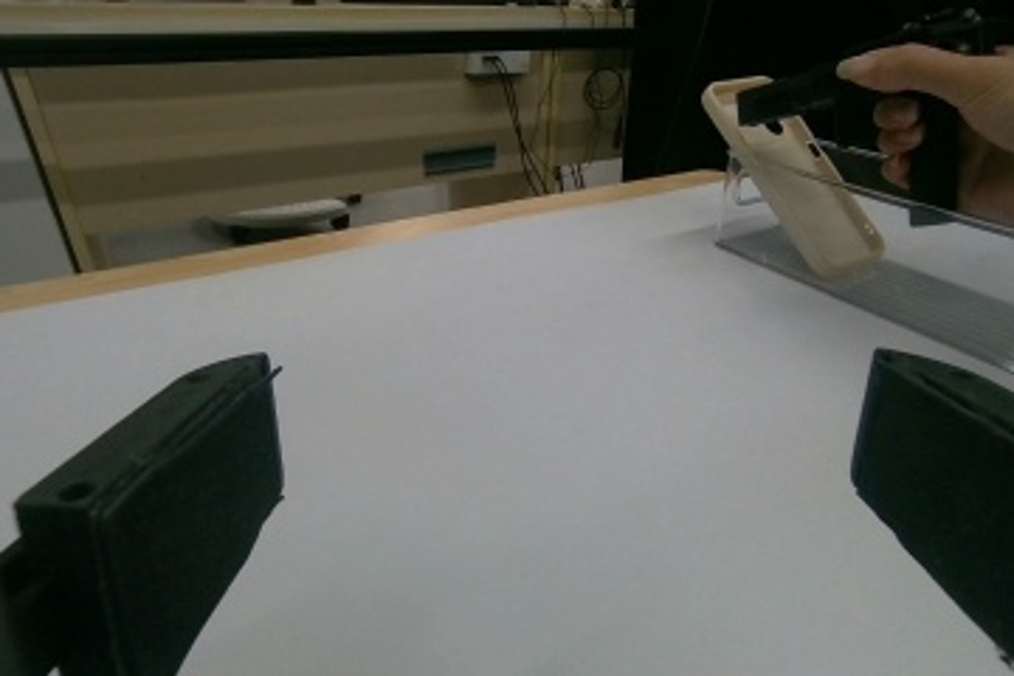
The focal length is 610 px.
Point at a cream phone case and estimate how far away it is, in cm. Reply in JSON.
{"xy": [832, 232], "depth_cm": 41.5}
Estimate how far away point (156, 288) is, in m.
0.382
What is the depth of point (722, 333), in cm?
35.2
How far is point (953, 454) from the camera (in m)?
0.072
